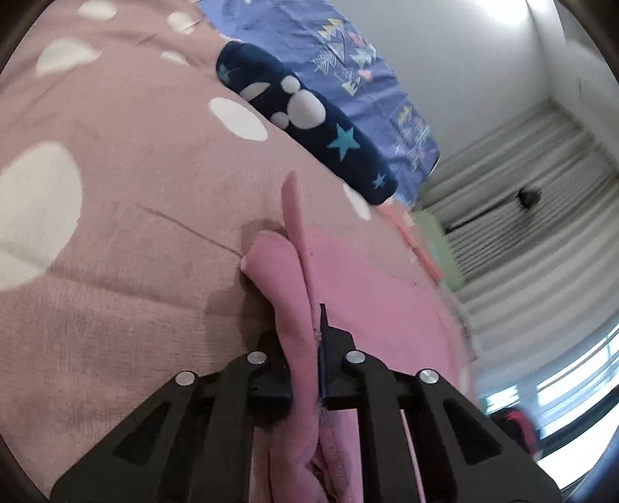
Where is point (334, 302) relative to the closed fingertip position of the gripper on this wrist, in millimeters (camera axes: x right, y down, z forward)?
(19, -2, 19)

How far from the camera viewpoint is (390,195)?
414 millimetres

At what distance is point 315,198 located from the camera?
0.22 metres

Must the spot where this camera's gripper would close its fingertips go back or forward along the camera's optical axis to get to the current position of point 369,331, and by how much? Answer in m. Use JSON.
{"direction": "forward", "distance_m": 0.034}

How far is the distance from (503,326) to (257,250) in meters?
1.51

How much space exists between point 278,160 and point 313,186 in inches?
1.87

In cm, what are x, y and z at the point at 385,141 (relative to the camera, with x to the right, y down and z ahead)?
(40.0, -55.1, 105.2)

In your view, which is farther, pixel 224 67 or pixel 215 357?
pixel 224 67

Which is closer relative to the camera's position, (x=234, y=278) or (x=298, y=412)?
(x=298, y=412)

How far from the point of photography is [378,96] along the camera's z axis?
895 millimetres

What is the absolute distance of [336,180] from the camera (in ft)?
0.98

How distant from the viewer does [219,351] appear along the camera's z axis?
8.2 centimetres

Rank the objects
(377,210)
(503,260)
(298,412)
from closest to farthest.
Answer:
(298,412) → (377,210) → (503,260)

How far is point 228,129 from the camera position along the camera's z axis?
16.1 centimetres

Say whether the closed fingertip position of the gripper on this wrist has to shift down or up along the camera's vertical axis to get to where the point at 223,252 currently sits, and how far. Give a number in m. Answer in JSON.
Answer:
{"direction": "up", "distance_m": 0.034}

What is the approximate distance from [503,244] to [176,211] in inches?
62.18

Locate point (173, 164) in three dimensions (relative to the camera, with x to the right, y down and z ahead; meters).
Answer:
(-0.070, -0.046, 0.105)

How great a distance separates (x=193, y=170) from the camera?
0.12 metres

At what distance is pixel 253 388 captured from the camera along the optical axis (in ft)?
0.22

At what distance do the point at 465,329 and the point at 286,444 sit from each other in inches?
27.34

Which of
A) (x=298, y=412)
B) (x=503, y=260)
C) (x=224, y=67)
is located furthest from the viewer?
(x=503, y=260)

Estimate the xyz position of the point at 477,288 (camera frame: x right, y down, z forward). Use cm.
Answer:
(104.3, 22.4, 115.5)

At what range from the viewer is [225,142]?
150mm

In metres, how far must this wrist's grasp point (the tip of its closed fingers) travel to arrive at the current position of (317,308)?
0.03

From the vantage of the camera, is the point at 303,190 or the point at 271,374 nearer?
the point at 271,374

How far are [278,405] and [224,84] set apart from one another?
370 millimetres

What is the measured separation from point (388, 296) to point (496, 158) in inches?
70.63
